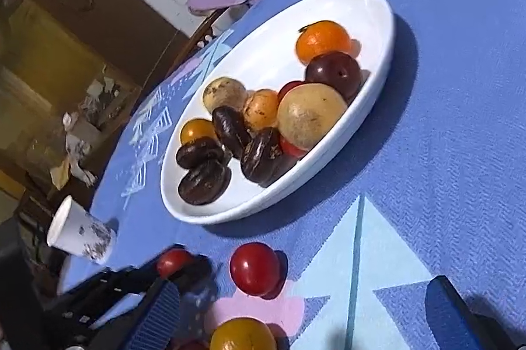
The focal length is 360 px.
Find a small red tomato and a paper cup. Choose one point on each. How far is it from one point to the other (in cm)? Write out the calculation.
Small red tomato: at (254, 265), depth ≈ 20.6 cm
Paper cup: at (75, 231), depth ≈ 39.5 cm
Gap across the image ≈ 26.6 cm
Depth gap = 39.5 - 20.6 = 18.9 cm
Distance = √(gap across the image² + depth gap²) = √(26.6² + 18.9²) = 32.6 cm
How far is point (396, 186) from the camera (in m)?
0.203
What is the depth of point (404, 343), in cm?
15.1
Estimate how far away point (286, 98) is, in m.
0.218
